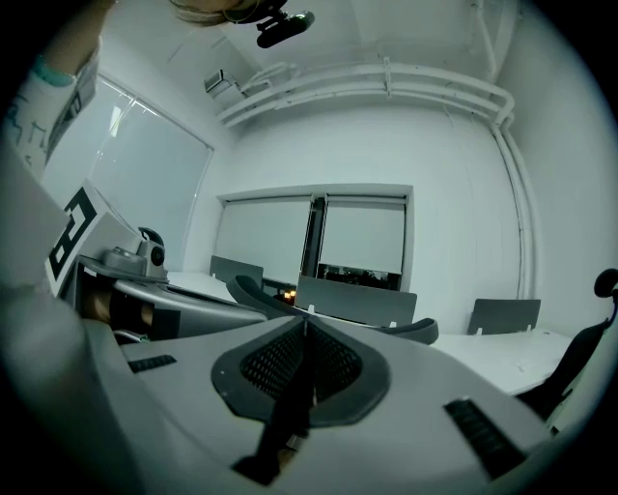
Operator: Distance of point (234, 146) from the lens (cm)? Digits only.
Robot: 172.5
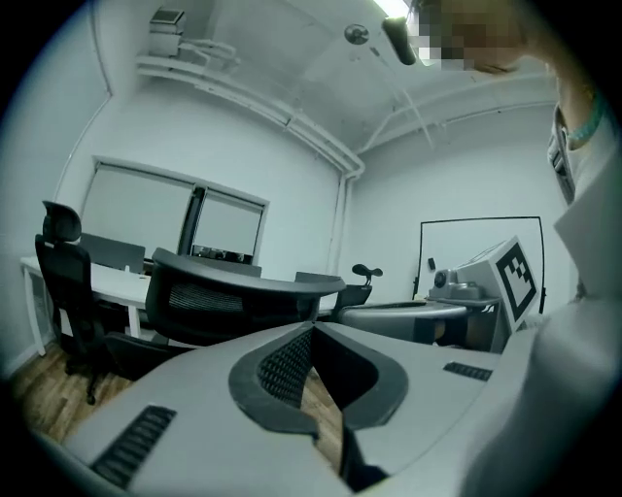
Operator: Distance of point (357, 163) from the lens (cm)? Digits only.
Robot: 193.3
